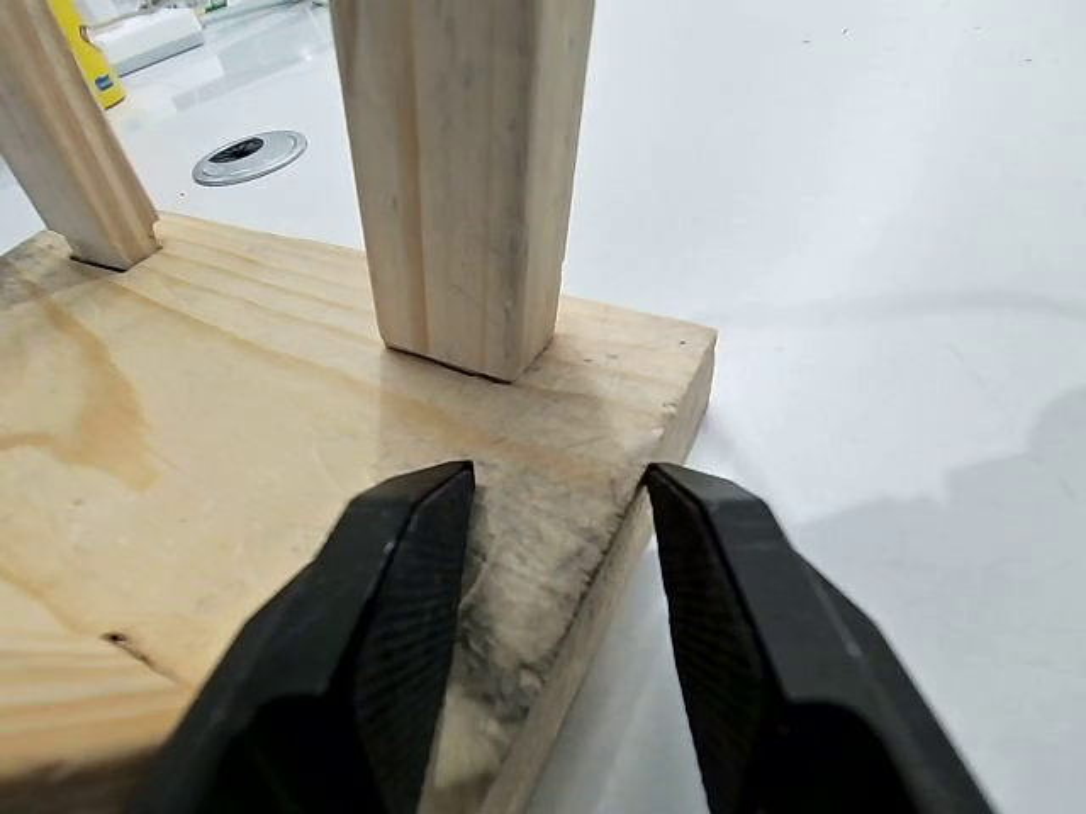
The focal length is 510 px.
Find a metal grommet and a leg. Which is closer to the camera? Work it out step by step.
Metal grommet: pixel (248, 156), depth ≈ 28.1 cm
Leg: pixel (462, 170), depth ≈ 9.5 cm
Comparison: 9.5 < 28.1
Closer to the camera: leg
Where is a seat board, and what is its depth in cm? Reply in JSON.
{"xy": [560, 409], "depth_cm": 11.5}
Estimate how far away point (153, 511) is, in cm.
10.6
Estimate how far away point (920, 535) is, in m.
0.109
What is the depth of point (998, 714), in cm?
8.6
